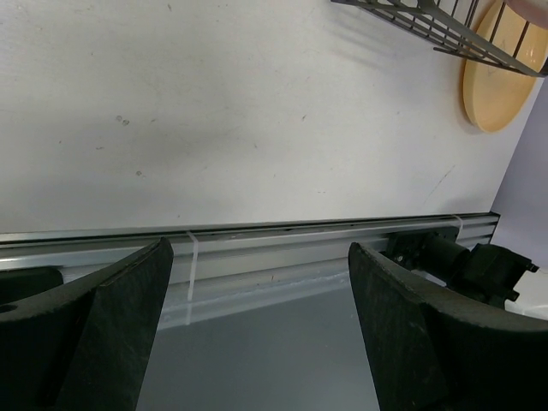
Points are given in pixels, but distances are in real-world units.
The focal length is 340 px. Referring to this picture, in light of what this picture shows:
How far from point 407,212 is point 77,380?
48.7 centimetres

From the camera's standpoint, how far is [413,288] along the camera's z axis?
91 millimetres

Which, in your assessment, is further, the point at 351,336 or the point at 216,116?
the point at 351,336

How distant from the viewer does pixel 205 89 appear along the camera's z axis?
10.28 inches

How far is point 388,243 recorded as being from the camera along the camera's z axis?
1.623 ft

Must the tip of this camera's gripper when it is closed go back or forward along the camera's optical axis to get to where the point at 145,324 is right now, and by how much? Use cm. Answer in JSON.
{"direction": "back", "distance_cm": 2.9}

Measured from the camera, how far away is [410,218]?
0.515m

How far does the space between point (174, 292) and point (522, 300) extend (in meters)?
0.413

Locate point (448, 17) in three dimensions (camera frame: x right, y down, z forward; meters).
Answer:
(0.116, -0.126, 0.219)

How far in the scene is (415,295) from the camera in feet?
0.281

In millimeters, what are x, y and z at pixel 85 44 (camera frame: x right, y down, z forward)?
(-118, -102, 208)

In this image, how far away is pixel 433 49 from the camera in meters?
0.395

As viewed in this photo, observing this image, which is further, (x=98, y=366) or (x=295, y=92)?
(x=295, y=92)

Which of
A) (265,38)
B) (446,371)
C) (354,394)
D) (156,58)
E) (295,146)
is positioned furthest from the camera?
(354,394)

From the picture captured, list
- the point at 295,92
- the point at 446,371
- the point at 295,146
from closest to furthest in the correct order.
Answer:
the point at 446,371 → the point at 295,92 → the point at 295,146

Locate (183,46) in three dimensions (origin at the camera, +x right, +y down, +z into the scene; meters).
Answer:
(-0.064, -0.116, 0.240)

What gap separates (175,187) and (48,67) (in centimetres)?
11.6

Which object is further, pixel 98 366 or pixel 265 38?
pixel 265 38

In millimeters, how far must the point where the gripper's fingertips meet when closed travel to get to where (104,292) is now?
71

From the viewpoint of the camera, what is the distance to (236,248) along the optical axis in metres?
0.336

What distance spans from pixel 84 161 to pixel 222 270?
162mm

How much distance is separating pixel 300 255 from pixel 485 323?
1.101 feet

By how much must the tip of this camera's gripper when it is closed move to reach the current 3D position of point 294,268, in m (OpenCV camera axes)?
(0.032, 0.054, 0.248)

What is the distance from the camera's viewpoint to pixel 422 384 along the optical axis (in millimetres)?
76

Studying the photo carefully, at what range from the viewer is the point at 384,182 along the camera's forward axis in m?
0.437

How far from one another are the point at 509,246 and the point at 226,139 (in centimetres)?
70.5

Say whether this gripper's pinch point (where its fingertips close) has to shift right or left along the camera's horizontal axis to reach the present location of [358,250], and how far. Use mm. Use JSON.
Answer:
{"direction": "right", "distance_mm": 40}
